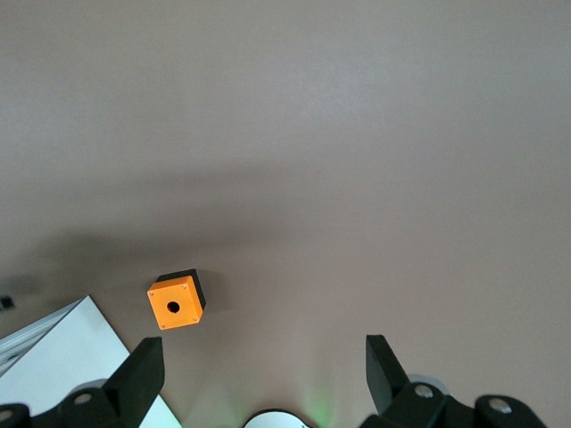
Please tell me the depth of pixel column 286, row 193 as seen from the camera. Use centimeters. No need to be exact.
~61 centimeters
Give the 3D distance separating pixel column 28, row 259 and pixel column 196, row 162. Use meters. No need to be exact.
~0.37 meters
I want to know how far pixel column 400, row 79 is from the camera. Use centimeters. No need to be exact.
~56 centimeters
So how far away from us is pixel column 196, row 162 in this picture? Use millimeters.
~595 millimeters
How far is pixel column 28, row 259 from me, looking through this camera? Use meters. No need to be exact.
~0.63 meters
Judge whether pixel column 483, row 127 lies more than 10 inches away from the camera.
yes
